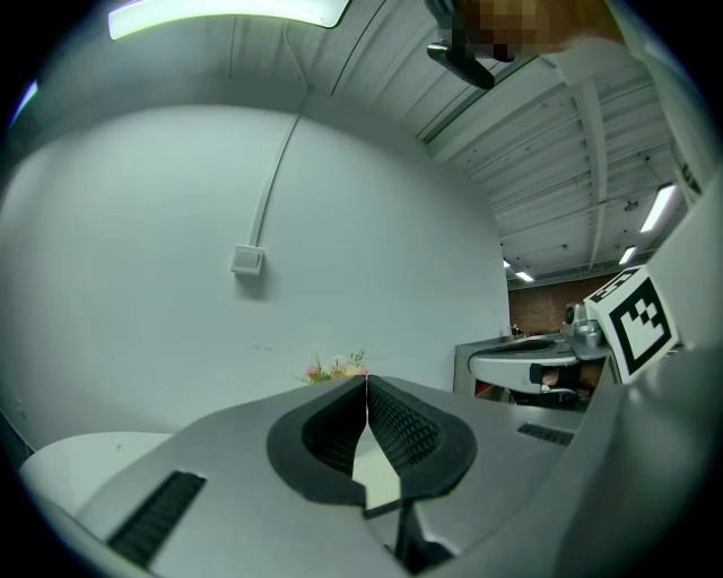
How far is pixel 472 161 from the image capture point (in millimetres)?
1198

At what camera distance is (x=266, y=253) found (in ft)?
1.681

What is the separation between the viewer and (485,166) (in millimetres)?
1213

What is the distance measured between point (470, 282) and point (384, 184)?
2.630ft

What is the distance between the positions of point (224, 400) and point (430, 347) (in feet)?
2.796

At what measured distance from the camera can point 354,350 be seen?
603 millimetres

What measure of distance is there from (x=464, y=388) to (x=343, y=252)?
913mm

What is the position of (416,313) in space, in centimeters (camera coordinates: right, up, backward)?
(24.0, -10.0, -76.1)

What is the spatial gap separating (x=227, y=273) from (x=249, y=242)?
0.403ft

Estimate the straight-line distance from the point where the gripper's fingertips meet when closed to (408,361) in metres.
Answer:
0.675

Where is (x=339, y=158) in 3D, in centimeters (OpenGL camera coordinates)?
(-11.6, 63.8, -69.5)

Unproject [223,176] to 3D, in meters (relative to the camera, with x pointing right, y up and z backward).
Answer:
(-0.523, 0.428, -0.458)

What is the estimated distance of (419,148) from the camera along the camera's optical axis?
103.3 centimetres

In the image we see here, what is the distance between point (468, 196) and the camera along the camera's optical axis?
123.2 centimetres

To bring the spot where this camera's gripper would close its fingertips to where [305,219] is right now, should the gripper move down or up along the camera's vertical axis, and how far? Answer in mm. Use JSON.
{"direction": "up", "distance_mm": 320}

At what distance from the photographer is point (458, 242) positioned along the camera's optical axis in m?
1.014

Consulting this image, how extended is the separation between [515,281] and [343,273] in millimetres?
5490

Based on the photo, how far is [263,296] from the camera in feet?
1.619

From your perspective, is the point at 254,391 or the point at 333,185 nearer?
the point at 254,391

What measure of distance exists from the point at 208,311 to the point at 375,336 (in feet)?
1.899

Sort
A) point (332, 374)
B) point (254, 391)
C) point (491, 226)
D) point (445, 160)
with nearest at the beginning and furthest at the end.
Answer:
point (332, 374)
point (254, 391)
point (445, 160)
point (491, 226)

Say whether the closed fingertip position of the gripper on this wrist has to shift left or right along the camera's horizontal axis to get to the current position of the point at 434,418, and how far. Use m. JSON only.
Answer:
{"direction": "right", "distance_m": 0.020}

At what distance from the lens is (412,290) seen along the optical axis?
77.0 centimetres

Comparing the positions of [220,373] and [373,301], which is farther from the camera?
[373,301]

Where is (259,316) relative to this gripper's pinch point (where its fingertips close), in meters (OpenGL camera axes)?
(-0.331, -0.025, -0.369)

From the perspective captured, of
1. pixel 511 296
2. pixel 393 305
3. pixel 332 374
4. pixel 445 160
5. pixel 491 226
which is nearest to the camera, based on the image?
pixel 332 374

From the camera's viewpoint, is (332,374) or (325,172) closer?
(332,374)
